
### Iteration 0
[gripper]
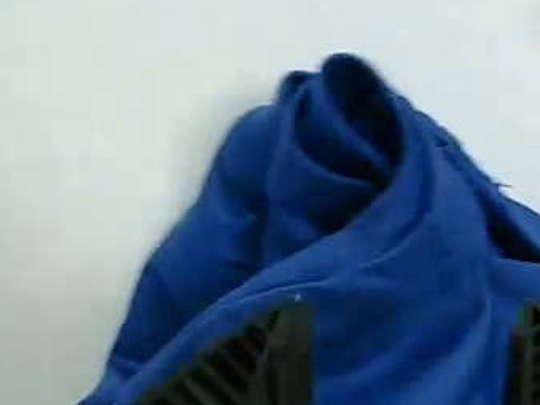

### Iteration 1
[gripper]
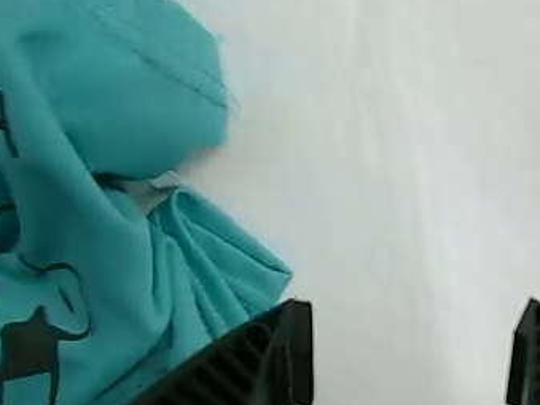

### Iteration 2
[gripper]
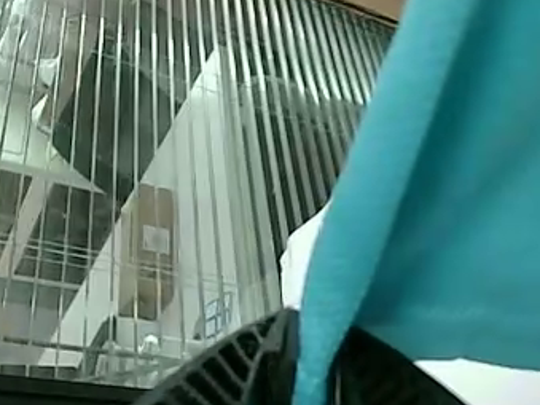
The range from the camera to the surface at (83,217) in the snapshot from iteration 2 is 79.7 cm.
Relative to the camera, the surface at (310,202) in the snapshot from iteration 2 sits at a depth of 98.2 cm.
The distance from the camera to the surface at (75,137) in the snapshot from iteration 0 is 21.7 cm.
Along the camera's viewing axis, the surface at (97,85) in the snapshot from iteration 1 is 20.9 cm out.
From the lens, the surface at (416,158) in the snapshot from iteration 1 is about 22.1 cm away.
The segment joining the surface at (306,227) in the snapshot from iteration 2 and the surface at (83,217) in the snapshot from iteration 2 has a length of 24.1 cm.
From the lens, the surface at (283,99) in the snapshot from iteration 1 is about 22.9 cm away.
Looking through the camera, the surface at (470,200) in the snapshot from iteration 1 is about 21.9 cm away.
